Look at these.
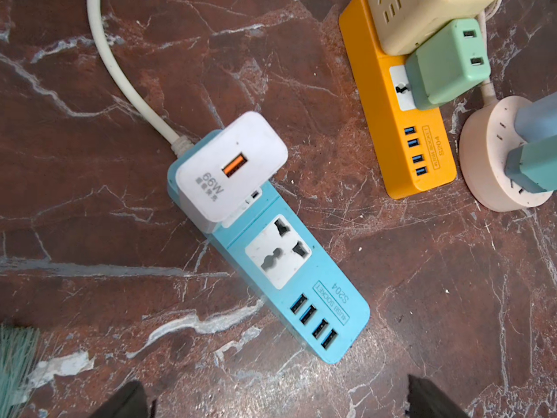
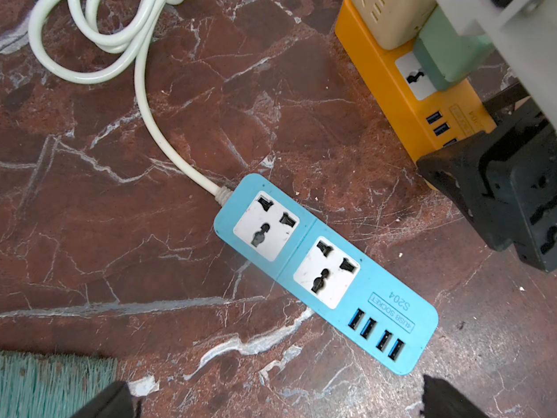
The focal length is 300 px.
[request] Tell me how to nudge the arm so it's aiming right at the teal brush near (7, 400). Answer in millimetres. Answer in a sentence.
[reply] To point right at the teal brush near (7, 400), I need to shift 179 millimeters to the left and 95 millimeters down.
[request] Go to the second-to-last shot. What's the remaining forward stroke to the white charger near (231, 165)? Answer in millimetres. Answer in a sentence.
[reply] The gripper's remaining advance to be level with the white charger near (231, 165) is 69 millimeters.
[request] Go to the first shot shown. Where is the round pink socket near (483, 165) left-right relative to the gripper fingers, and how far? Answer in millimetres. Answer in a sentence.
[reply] The off-center distance of the round pink socket near (483, 165) from the gripper centerline is 187 millimeters to the right.
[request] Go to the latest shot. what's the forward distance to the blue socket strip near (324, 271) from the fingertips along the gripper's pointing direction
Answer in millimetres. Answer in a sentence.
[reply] The approach-axis offset between the TCP and the blue socket strip near (324, 271) is 101 millimeters.
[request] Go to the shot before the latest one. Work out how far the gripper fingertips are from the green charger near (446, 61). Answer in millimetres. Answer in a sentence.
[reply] Measured at the fingertips, my distance to the green charger near (446, 61) is 226 millimeters.
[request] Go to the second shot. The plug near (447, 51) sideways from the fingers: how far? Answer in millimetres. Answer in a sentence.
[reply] The off-center distance of the plug near (447, 51) from the gripper centerline is 113 millimeters to the right.
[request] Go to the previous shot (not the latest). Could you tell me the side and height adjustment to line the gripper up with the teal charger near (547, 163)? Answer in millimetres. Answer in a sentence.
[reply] Getting the TCP in line with the teal charger near (547, 163) takes 217 millimeters to the right and 24 millimeters up.
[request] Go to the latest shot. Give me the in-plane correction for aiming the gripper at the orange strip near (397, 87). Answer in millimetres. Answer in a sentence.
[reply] To aim the arm at the orange strip near (397, 87), jog it 88 millimeters to the right and 76 millimeters up.
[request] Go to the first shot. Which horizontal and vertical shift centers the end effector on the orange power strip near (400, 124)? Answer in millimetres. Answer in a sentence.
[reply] In the plane at right angles to the fingers, the tool must move to align with the orange power strip near (400, 124) by 97 millimeters to the right and 51 millimeters up.
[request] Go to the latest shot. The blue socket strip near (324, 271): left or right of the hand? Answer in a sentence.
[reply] The side of the gripper that the blue socket strip near (324, 271) is on is the right.
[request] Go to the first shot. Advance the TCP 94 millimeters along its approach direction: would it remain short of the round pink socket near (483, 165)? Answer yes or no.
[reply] Yes
